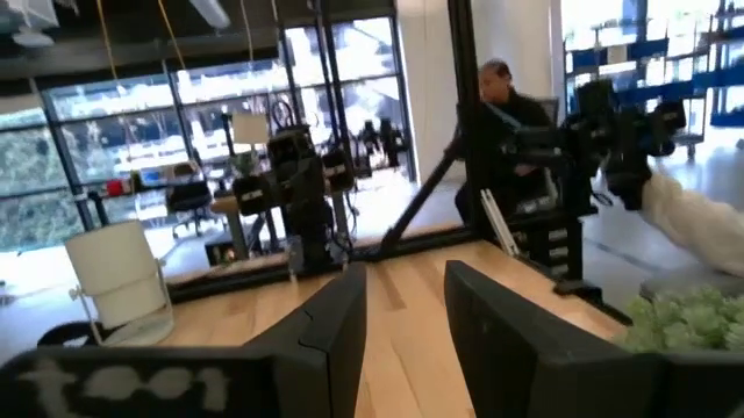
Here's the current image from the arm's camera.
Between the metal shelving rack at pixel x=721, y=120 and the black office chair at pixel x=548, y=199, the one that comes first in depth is the black office chair.
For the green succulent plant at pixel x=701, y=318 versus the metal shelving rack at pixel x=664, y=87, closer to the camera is the green succulent plant.
